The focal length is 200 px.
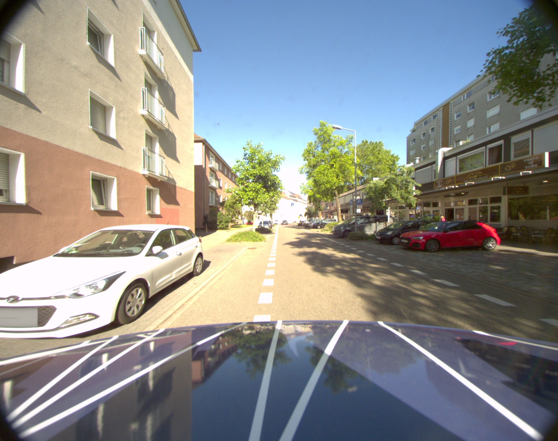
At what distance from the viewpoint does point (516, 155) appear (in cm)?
1249

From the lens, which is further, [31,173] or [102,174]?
[102,174]

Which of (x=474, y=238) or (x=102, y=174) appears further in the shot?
(x=474, y=238)

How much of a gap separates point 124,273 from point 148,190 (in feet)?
28.3

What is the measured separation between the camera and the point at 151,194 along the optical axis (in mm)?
10571

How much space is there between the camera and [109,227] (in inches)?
297

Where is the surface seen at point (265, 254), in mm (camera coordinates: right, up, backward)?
(-744, -1601, -9941)

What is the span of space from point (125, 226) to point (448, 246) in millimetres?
14378

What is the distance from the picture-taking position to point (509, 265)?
6.83m

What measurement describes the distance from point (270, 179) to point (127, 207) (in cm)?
942

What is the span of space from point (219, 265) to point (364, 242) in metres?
10.5

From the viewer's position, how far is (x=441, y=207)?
17.7m

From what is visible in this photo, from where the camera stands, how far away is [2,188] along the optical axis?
488cm

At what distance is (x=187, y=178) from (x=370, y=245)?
13417mm

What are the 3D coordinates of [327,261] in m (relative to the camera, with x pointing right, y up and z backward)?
(1.92, -1.55, -7.89)

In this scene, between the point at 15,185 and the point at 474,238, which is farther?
the point at 474,238

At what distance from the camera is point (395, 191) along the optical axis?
14.9 meters

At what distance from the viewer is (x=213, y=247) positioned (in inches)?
487

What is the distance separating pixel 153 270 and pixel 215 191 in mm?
29084

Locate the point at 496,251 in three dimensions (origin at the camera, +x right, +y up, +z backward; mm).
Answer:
(10110, -1333, -9156)

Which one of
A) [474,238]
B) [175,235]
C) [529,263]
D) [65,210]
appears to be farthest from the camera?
[474,238]

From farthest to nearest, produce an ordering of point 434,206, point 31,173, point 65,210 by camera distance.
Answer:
point 434,206 → point 65,210 → point 31,173

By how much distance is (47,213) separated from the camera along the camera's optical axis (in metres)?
5.55
